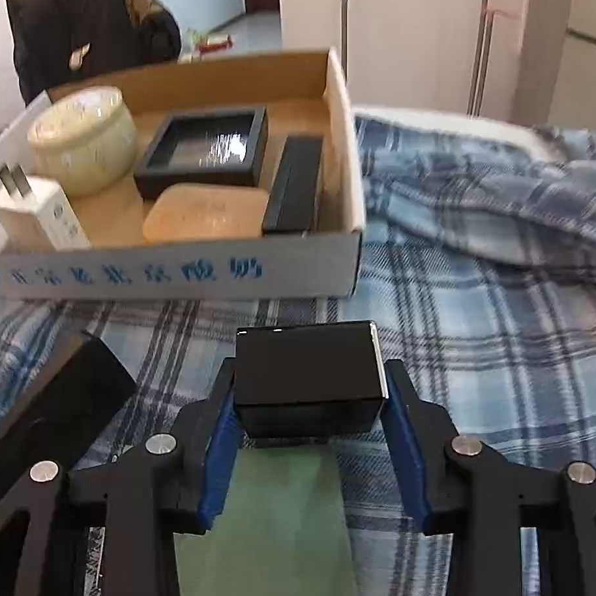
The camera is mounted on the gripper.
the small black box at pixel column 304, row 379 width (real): 4 cm
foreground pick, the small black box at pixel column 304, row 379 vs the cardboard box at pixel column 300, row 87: The small black box
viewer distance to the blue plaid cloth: 16 cm
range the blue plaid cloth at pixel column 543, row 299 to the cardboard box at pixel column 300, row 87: 22 cm
